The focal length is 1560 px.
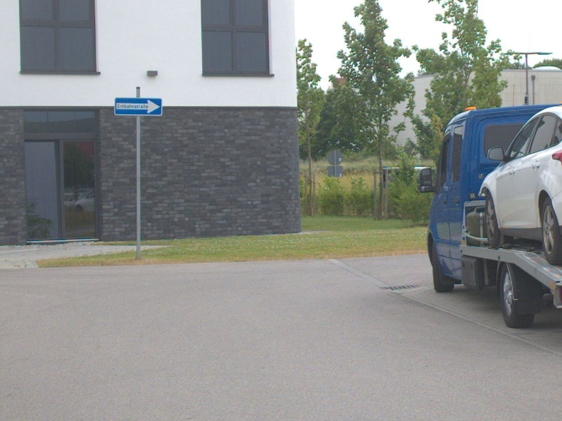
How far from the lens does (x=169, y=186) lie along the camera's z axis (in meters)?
34.1

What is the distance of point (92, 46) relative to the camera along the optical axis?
3359cm

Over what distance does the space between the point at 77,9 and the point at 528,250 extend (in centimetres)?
1926

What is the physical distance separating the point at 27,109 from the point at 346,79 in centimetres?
1465

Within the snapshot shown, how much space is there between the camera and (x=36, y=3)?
1294 inches

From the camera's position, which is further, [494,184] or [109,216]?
[109,216]

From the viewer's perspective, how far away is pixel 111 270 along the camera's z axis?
24867 millimetres

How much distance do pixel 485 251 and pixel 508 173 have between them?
48.0 inches

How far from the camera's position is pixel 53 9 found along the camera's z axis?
33433mm

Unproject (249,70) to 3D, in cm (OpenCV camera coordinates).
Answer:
(-71, -312, 3500)

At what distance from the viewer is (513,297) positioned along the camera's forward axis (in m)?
15.7

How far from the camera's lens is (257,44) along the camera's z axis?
35.4m

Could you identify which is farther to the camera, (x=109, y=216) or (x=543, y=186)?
(x=109, y=216)

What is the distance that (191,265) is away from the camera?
25662 mm

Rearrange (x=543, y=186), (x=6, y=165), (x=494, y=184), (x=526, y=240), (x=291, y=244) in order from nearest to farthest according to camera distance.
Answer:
(x=543, y=186) → (x=526, y=240) → (x=494, y=184) → (x=291, y=244) → (x=6, y=165)

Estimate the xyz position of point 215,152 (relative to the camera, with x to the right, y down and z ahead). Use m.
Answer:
(-1.46, -1.27, 34.50)

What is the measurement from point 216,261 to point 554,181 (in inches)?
514

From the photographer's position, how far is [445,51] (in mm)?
38488

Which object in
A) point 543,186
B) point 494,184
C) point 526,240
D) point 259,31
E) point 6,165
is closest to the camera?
point 543,186

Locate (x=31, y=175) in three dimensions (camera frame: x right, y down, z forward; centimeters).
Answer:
(-520, -73, 3270)

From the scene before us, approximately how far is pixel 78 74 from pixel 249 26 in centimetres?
421

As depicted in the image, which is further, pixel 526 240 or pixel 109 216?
pixel 109 216

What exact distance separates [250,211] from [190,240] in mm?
2488
